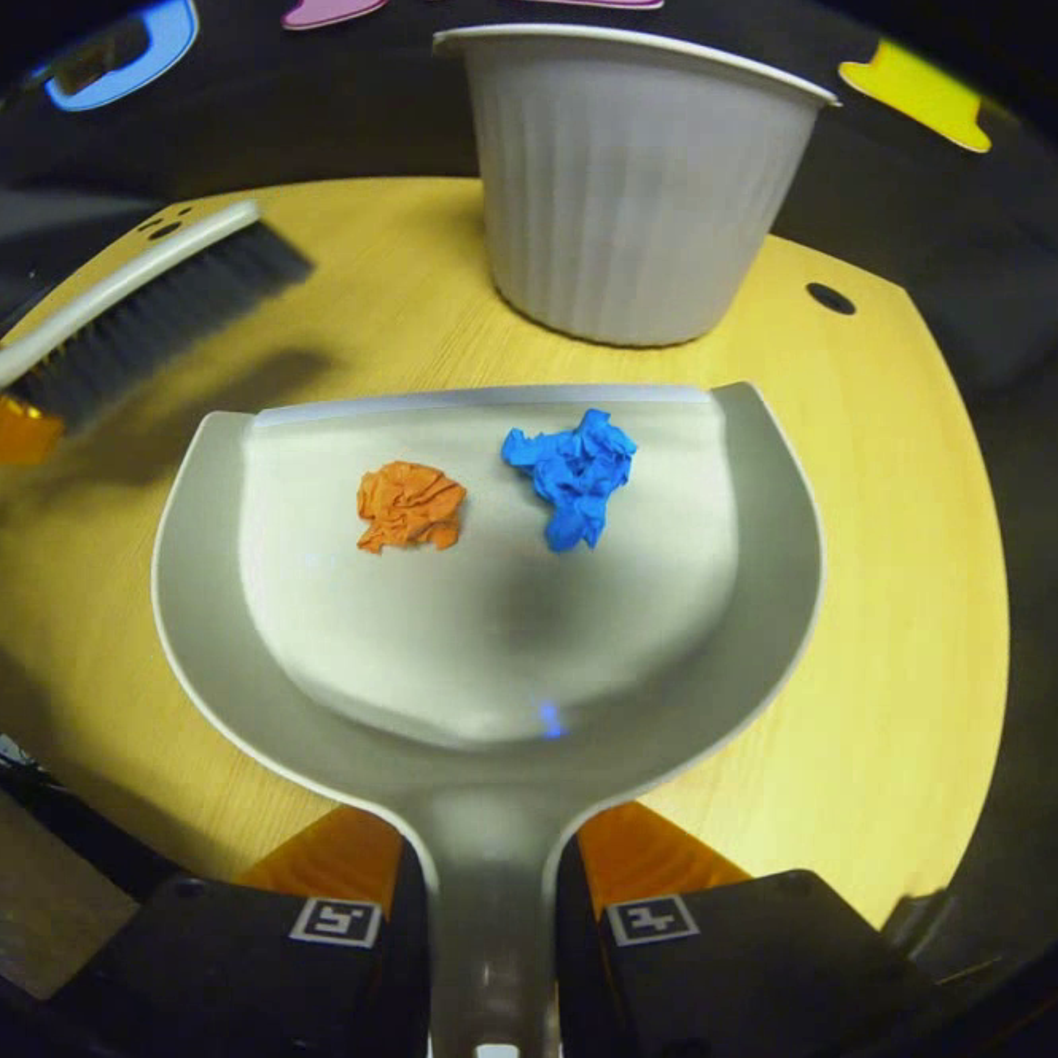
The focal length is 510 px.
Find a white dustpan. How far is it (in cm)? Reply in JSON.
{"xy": [484, 605], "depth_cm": 17.1}
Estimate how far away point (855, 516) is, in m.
0.206
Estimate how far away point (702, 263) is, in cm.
18.8
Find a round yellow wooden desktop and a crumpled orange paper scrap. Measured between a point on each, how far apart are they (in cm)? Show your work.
Round yellow wooden desktop: at (898, 605), depth ≈ 18.4 cm
Crumpled orange paper scrap: at (408, 505), depth ≈ 17.9 cm
Difference across the image ≈ 22.9 cm
Depth difference = 18.4 - 17.9 = 0.5 cm
Total distance = sqrt(difference across the image^2 + depth difference^2) = sqrt(22.9^2 + 0.5^2) = 22.9 cm
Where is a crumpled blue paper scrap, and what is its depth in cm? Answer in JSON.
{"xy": [573, 473], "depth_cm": 17.4}
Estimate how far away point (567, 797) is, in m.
0.111
